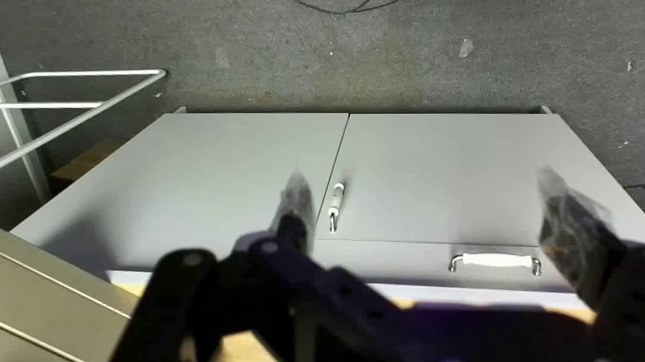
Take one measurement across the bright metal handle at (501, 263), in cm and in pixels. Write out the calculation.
Real span ≈ 13.2 cm
Endpoints: (450, 261), (540, 265)
Span in the image = √((540 - 450)² + (265 - 261)²) = 90 px
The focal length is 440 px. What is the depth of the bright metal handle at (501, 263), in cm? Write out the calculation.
Depth = focal length · real span / span in the image = 440 · 13.2 / 90 = 64.5 cm
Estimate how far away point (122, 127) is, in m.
1.640
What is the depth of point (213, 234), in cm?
85.1
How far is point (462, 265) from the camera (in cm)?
70.0
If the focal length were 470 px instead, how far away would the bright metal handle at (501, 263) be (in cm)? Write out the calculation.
Depth = focal length · real span / span in the image = 470 · 13.2 / 90 = 68.9 cm
